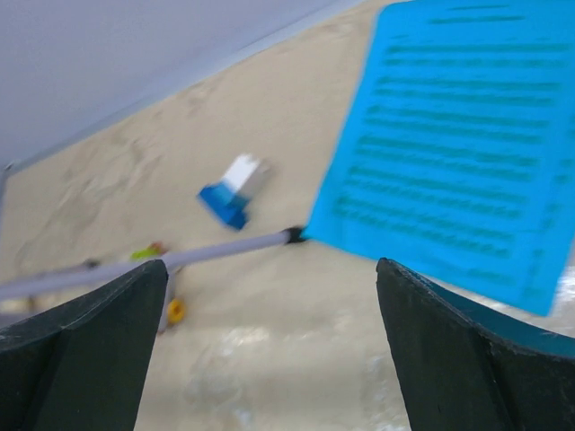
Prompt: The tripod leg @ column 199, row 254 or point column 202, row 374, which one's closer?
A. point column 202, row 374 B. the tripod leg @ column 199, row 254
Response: B. the tripod leg @ column 199, row 254

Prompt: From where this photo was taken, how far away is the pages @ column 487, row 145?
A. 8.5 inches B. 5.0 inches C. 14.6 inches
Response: C. 14.6 inches

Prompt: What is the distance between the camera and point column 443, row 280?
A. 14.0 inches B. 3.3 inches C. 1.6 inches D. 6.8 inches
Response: A. 14.0 inches

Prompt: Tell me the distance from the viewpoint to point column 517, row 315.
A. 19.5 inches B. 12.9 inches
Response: B. 12.9 inches

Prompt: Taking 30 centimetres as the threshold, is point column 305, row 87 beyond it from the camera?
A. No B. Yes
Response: B. Yes

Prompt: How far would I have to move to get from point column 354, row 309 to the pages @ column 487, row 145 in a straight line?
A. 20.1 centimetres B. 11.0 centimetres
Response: A. 20.1 centimetres

